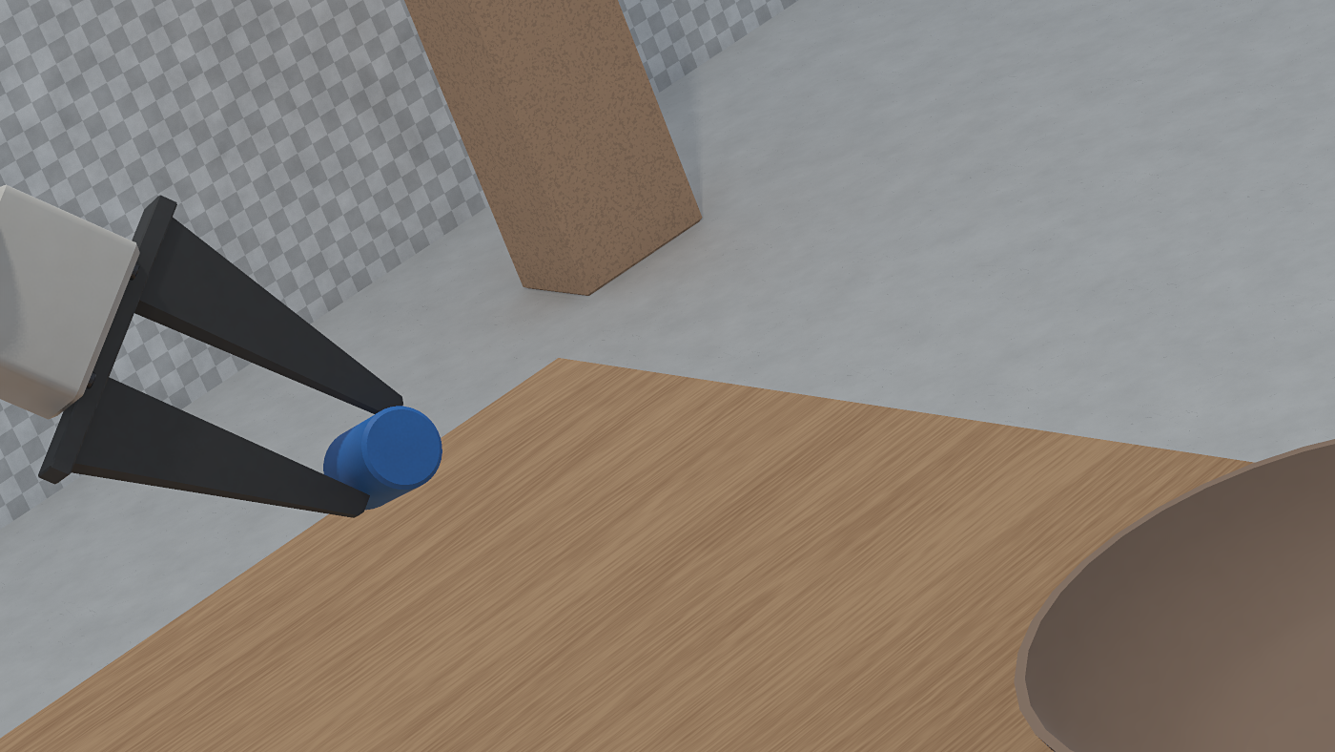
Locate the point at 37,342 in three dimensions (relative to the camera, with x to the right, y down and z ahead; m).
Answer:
(-0.174, -0.009, 0.940)

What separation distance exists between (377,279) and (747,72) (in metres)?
0.60

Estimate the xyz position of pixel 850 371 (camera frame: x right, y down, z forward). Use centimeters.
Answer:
(19.2, -0.5, 359.1)

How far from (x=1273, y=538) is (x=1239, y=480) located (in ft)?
0.06

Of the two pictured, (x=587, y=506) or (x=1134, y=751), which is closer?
(x=1134, y=751)

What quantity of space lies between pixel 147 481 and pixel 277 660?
23.6 centimetres

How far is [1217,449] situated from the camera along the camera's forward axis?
3.13 metres

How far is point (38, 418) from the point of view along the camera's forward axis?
4100 mm

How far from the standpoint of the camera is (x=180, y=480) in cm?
96.1

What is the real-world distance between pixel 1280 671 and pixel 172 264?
33.1cm

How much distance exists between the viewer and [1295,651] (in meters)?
0.94

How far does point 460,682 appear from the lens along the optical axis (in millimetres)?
1123

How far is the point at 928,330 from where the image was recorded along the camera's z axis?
3614 millimetres

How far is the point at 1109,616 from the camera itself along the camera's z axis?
936 millimetres

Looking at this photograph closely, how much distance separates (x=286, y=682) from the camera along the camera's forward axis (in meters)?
1.17

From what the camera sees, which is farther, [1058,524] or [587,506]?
[587,506]

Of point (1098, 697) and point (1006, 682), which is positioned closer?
point (1098, 697)
